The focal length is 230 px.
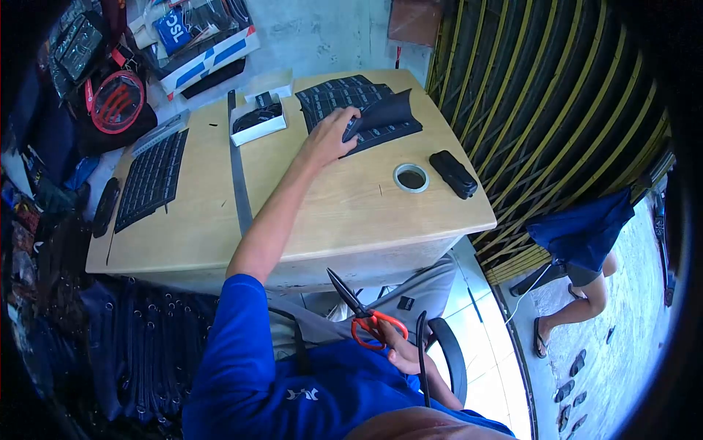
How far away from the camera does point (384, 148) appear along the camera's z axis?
1.428 feet

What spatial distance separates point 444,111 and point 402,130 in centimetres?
66.3

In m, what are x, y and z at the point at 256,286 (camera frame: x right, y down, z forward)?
(-0.111, 0.088, 0.282)

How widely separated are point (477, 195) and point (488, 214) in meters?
0.042

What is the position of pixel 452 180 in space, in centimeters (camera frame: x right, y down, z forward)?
(21.1, -7.7, 37.7)

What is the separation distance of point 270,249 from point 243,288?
7.9 centimetres

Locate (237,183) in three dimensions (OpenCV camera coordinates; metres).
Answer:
(-0.209, -0.079, 0.428)

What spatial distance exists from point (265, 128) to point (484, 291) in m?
1.216

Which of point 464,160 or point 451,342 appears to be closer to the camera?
point 464,160

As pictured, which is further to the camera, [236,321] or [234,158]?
[234,158]

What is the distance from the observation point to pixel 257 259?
1.024 feet

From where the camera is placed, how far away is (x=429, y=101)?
49.6 centimetres

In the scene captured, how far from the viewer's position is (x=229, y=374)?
157mm

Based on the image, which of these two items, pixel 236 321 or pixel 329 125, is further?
pixel 329 125

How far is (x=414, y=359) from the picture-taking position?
32.1cm

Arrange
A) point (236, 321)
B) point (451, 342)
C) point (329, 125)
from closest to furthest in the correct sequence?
point (236, 321) < point (329, 125) < point (451, 342)

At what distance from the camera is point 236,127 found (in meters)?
0.482

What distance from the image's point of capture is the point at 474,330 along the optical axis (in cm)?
97.1

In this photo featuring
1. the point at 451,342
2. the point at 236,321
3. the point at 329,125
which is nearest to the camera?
the point at 236,321

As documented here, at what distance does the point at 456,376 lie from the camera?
0.370 meters

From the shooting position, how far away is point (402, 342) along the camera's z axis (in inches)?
13.24

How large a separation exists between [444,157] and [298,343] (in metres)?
0.525

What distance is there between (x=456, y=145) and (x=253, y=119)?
1.576 feet
